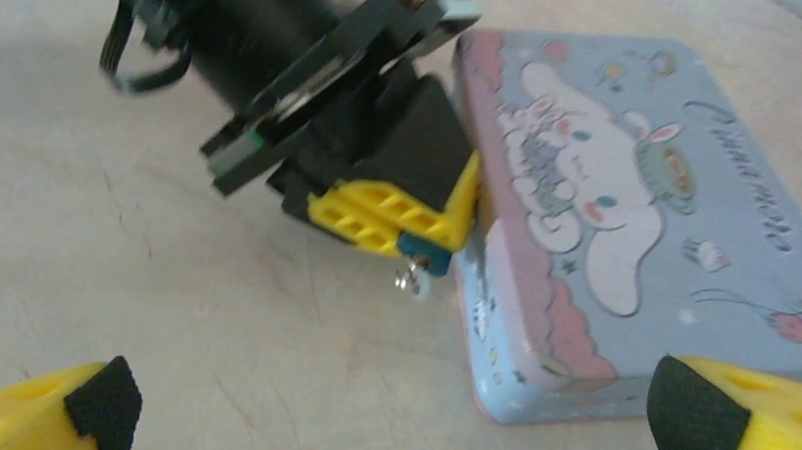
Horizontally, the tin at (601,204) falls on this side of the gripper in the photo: right
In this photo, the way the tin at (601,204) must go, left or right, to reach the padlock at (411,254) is left.
